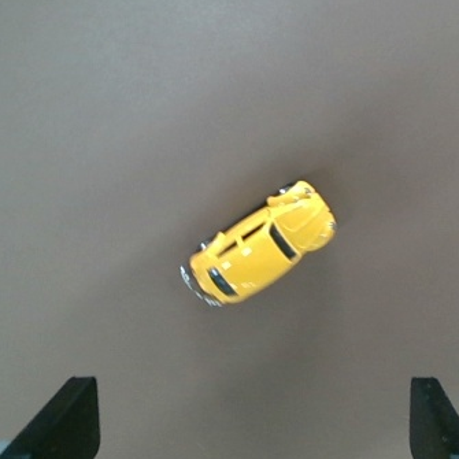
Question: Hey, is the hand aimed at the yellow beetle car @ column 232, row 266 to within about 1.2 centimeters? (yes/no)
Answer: No.

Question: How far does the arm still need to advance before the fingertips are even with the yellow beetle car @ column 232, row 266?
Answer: 19.7 centimeters.

